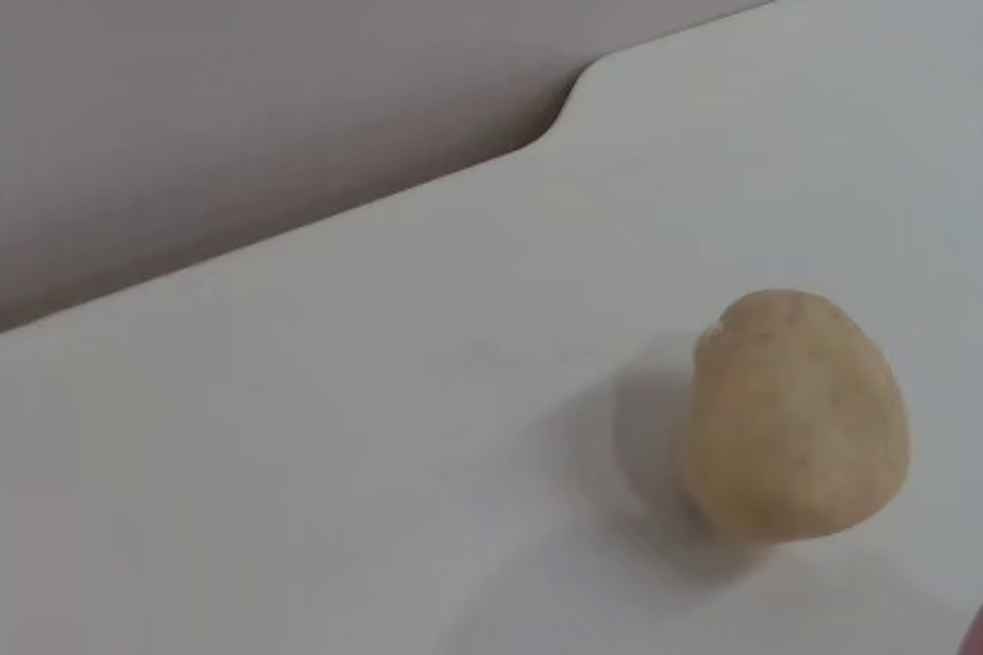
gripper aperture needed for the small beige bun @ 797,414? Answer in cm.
Around 5.4 cm

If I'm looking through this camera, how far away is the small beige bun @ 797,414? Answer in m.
Around 0.341 m

